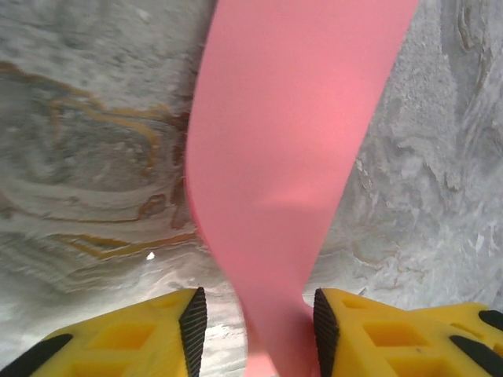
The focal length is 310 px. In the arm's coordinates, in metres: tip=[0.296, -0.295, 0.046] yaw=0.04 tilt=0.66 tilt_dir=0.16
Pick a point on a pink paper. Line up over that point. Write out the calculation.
Pink paper: at (294, 74)
Where the gripper would land: (207, 257)
Gap right in the picture ~ 0.039 m
Gap up in the picture ~ 0.065 m
Picture right, in the arm's axes = (cos(yaw), sin(yaw)) = (cos(0.04), sin(0.04)) = (0.999, 0.040)
Picture up, in the arm's axes = (-sin(yaw), cos(yaw)) = (-0.040, 0.999)
Move = gap right * picture right + gap up * picture up = 0.039 * (0.999, 0.040) + 0.065 * (-0.040, 0.999) = (0.036, 0.066) m
New position = tip + move = (0.296, -0.295) + (0.036, 0.066) = (0.332, -0.229) m
Distance to move = sqrt(0.036**2 + 0.066**2) = 0.075 m
Lined up to begin with (within 0.02 m)? 0.075 >= 0.02, so no
